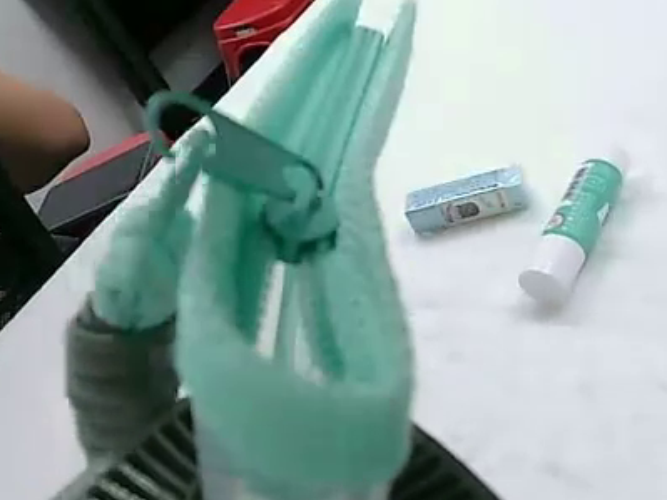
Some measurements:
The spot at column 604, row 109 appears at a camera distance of 370 mm.
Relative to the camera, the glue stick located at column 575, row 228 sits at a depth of 302 mm.
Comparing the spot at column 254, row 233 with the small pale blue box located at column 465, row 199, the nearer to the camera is the spot at column 254, row 233.
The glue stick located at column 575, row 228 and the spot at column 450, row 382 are 80 mm apart.
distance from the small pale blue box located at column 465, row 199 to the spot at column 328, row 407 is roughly 264 mm
